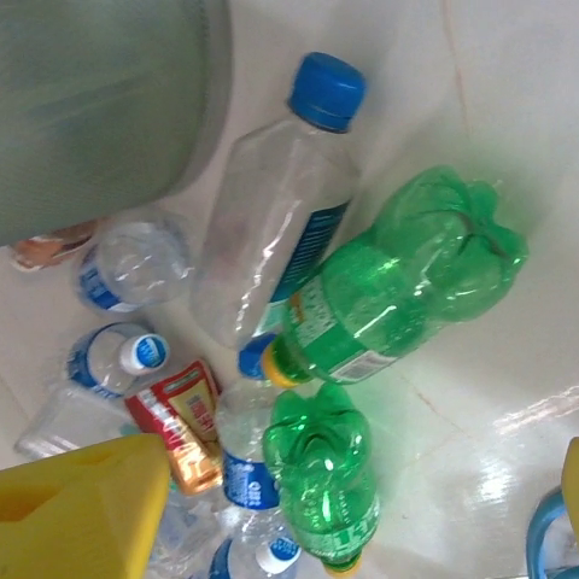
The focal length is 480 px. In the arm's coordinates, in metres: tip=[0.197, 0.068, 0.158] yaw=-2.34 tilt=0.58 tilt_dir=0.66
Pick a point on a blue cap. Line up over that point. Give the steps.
Blue cap: pixel (328, 89)
Spot straight below the gripper: (546, 262)
Offset right in the picture ≈ -0.087 m
Offset up in the picture ≈ 0.069 m
Picture right, in the arm's axes = (cos(yaw), sin(yaw)) = (cos(-2.34), sin(-2.34)) = (-0.696, -0.718)
Picture up, in the arm's axes = (-sin(yaw), cos(yaw)) = (0.718, -0.696)
Move = offset right * picture right + offset up * picture up = -0.087 * (-0.696, -0.718) + 0.069 * (0.718, -0.696) = (0.110, 0.014) m
Target = tip + move = (0.197, 0.068) + (0.110, 0.014) = (0.307, 0.082) m
Length of the move = sqrt(0.110^2 + 0.014^2) = 0.111 m
Lined up before moving (within 0.02 m)? 0.111 >= 0.02, so no
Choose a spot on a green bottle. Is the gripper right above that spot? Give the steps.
Green bottle: pixel (432, 264)
Spot straight below the gripper: (546, 262)
Offset right in the picture ≈ -0.030 m
Offset up in the picture ≈ 0.009 m
Picture right, in the arm's axes = (cos(yaw), sin(yaw)) = (cos(-2.34), sin(-2.34)) = (-0.696, -0.718)
Picture up, in the arm's axes = (-sin(yaw), cos(yaw)) = (0.718, -0.696)
Move = offset right * picture right + offset up * picture up = -0.030 * (-0.696, -0.718) + 0.009 * (0.718, -0.696) = (0.027, 0.015) m
Target = tip + move = (0.197, 0.068) + (0.027, 0.015) = (0.224, 0.083) m
Length of the move = sqrt(0.027^2 + 0.015^2) = 0.031 m
Lined up (within 0.02 m)? 0.031 >= 0.02, so no
